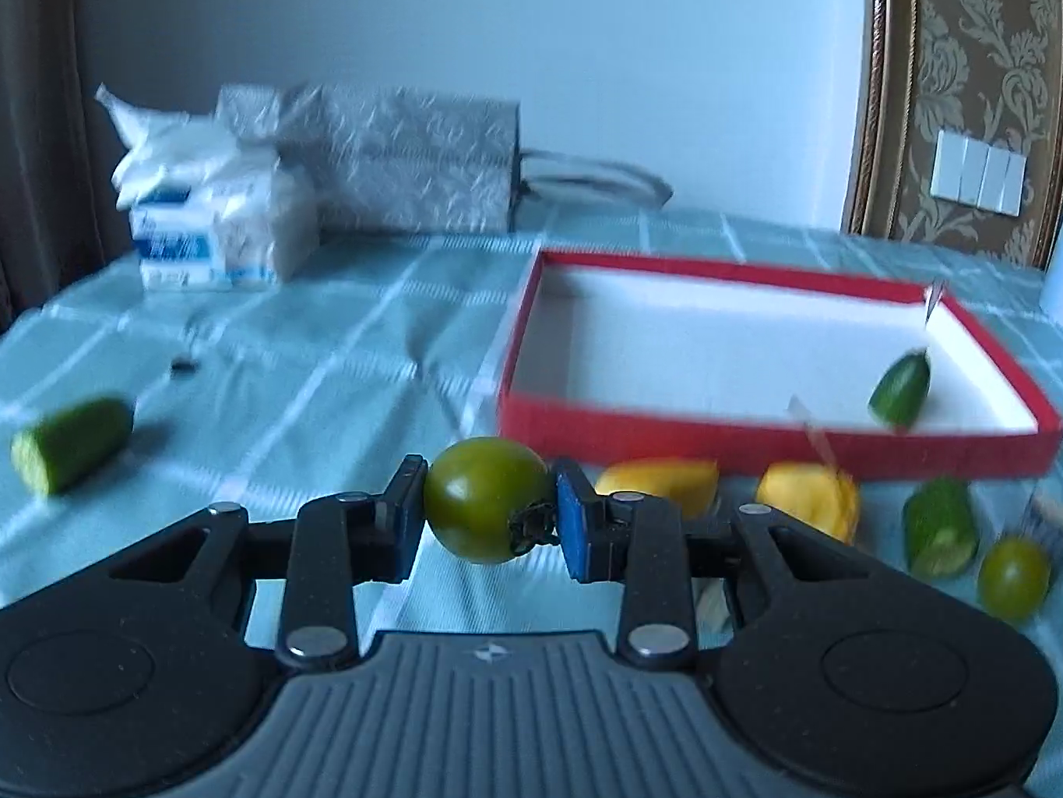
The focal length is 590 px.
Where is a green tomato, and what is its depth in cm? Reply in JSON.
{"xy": [488, 487], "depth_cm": 13.0}
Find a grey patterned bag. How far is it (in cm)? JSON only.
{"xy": [393, 160], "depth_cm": 49.7}
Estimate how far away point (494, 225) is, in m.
0.493
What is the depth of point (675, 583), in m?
0.072
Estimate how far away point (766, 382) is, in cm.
30.3
